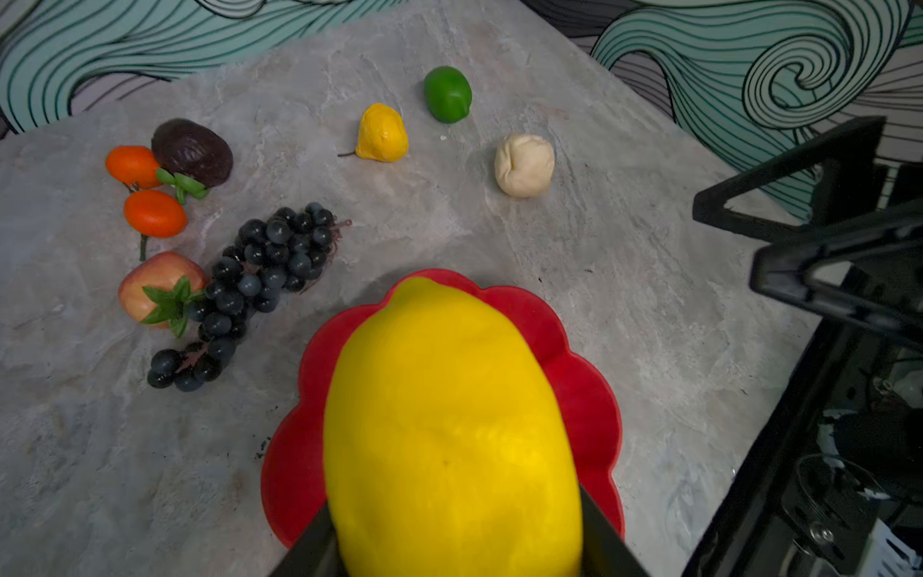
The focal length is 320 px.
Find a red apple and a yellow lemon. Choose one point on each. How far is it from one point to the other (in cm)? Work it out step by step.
Red apple: at (158, 273), depth ≈ 24.9 cm
Yellow lemon: at (450, 475), depth ≈ 5.9 cm
Offset in the image plane ≈ 23.1 cm
Depth offset = 24.9 - 5.9 = 19.0 cm
Straight-line distance = √(offset in the image plane² + depth offset²) = √(23.1² + 19.0²) = 29.9 cm
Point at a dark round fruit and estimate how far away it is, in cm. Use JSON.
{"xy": [206, 371], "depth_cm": 25.5}
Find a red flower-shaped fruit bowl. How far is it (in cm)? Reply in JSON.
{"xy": [293, 465], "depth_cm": 22.0}
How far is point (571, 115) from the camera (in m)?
0.46
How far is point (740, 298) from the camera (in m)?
0.37
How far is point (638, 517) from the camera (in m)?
0.27
